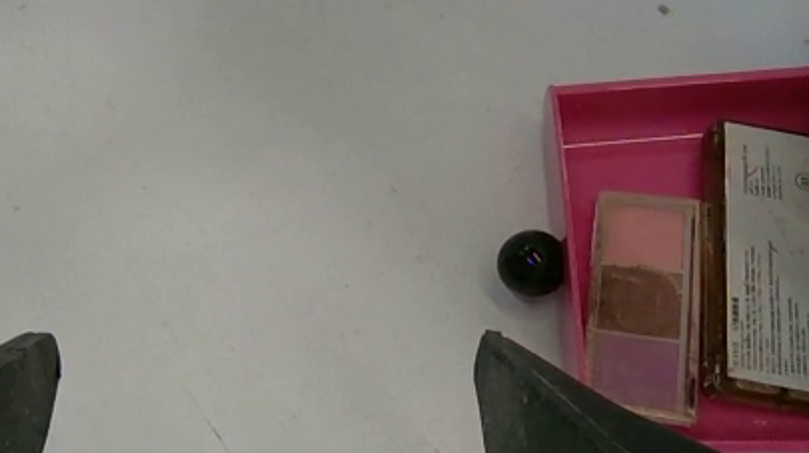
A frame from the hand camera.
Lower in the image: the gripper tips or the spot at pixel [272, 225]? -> the gripper tips
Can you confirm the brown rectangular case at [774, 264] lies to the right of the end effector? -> yes
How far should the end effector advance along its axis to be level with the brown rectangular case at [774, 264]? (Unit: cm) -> 12.8 centimeters
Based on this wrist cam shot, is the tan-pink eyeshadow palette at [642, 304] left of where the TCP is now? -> no
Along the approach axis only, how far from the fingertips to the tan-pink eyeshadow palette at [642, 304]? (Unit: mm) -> 122 millimeters
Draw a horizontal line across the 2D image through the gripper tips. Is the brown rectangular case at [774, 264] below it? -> no
